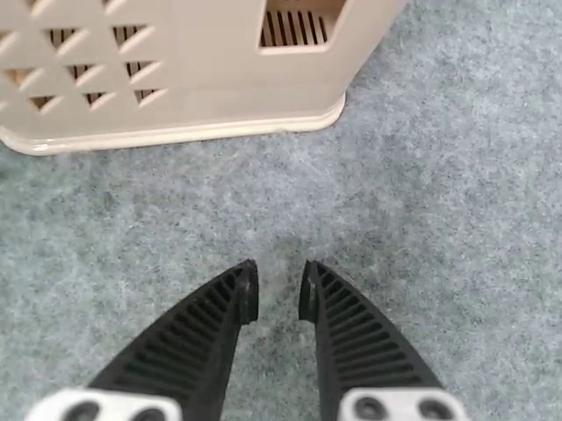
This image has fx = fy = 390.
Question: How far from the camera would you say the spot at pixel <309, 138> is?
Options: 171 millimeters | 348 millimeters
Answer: 171 millimeters

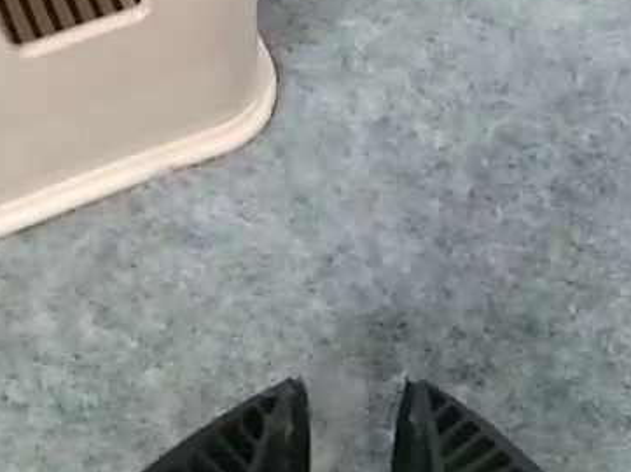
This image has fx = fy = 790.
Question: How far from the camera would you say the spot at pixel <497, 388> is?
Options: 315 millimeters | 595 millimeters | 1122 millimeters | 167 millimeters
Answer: 167 millimeters

